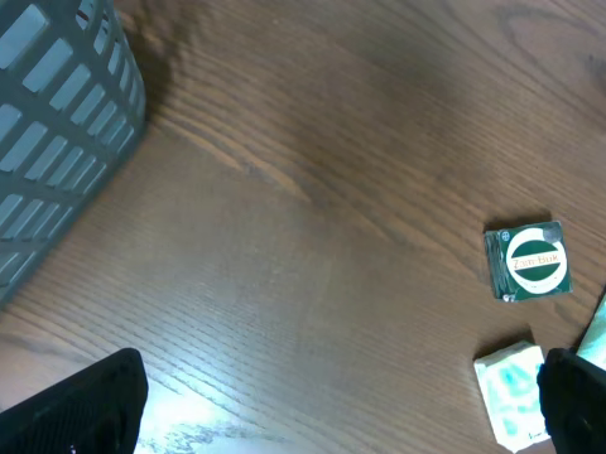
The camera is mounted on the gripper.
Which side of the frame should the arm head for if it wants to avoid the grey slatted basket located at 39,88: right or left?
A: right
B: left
A: right
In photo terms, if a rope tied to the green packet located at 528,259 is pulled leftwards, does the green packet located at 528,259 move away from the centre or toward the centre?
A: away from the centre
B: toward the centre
B: toward the centre
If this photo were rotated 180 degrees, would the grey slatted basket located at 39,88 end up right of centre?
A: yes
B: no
A: yes
